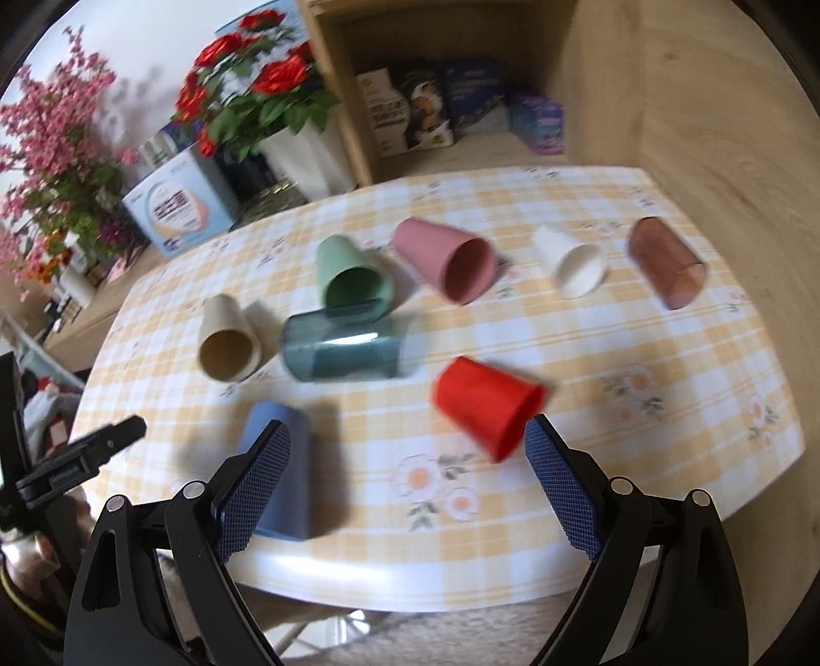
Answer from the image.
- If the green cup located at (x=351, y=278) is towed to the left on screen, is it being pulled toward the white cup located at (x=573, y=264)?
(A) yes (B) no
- B
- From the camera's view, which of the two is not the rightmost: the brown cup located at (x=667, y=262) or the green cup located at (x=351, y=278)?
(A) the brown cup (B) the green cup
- B
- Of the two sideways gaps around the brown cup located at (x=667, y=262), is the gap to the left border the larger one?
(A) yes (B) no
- A
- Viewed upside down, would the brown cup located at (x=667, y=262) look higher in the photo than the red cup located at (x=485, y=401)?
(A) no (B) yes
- A
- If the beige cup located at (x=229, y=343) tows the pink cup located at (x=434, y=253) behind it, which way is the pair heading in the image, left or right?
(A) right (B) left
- B
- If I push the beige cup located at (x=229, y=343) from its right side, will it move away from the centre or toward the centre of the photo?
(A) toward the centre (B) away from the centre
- B
